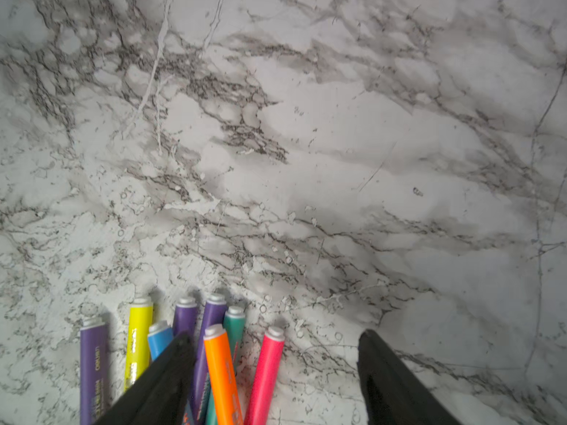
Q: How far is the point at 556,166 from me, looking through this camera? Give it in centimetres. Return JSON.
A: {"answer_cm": 20.9}
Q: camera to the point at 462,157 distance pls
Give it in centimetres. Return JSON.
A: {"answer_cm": 21.3}
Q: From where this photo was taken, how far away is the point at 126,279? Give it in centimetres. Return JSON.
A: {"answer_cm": 19.9}
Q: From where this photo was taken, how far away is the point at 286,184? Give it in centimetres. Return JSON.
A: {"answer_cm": 21.2}
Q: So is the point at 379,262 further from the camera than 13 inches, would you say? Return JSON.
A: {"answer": false}
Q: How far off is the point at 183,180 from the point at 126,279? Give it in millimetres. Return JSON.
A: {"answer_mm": 89}
